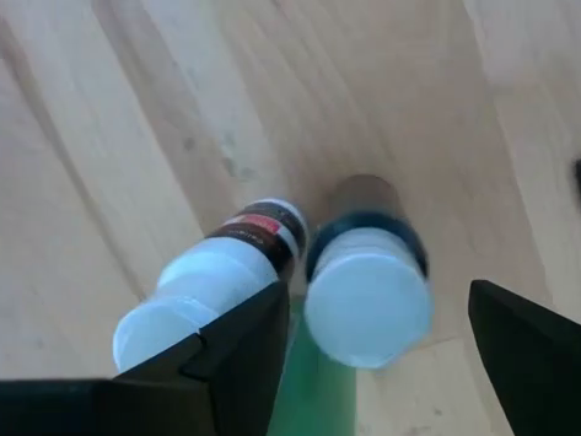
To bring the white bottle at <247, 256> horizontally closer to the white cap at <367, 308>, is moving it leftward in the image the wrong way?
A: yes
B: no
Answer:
A
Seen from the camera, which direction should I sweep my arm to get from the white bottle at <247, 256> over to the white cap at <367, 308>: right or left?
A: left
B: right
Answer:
B
